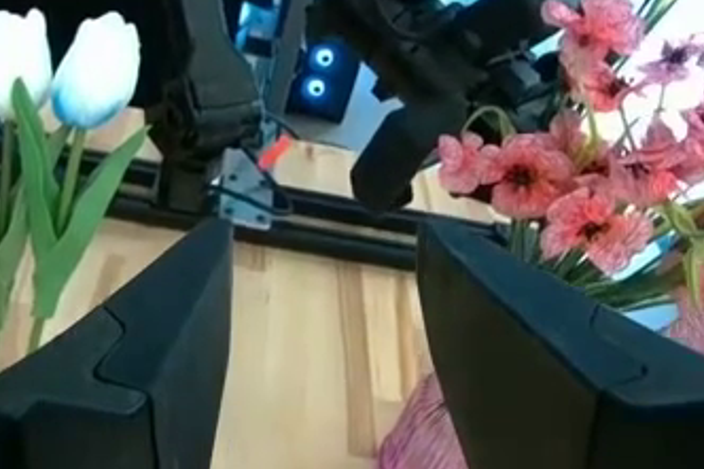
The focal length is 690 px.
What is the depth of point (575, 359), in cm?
6.4
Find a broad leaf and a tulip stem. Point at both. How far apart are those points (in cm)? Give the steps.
Broad leaf: pixel (56, 268), depth ≈ 31.3 cm
Tulip stem: pixel (79, 132), depth ≈ 30.1 cm
Offset in the image plane ≈ 6.3 cm
Depth offset = 31.3 - 30.1 = 1.2 cm
Distance = sqrt(offset in the image plane^2 + depth offset^2) = sqrt(6.3^2 + 1.2^2) = 6.4 cm
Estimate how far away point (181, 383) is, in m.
0.069
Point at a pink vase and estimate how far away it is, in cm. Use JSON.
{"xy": [418, 467], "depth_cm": 45.1}
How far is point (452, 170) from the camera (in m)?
0.303
